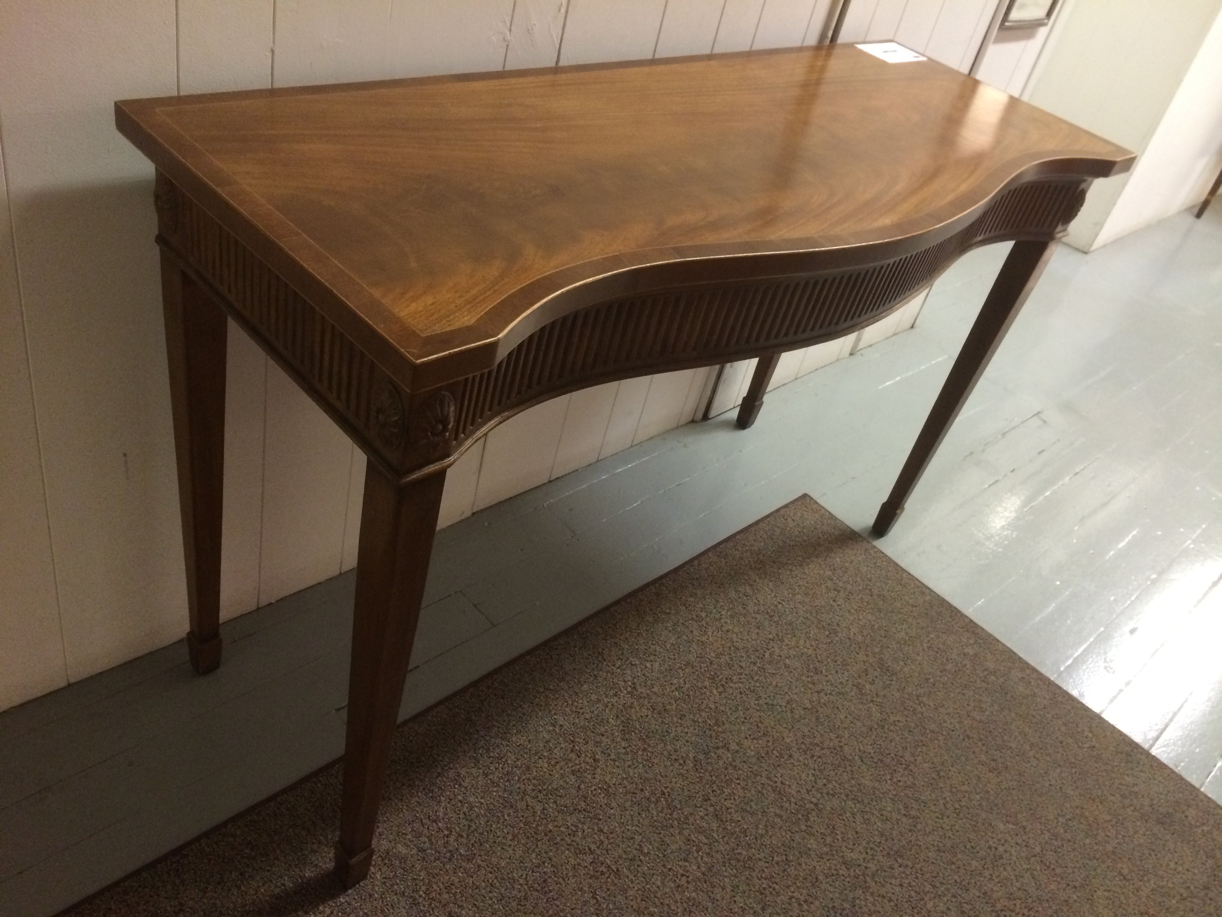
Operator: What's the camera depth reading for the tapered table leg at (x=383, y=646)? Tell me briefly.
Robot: 1.95 meters from the camera.
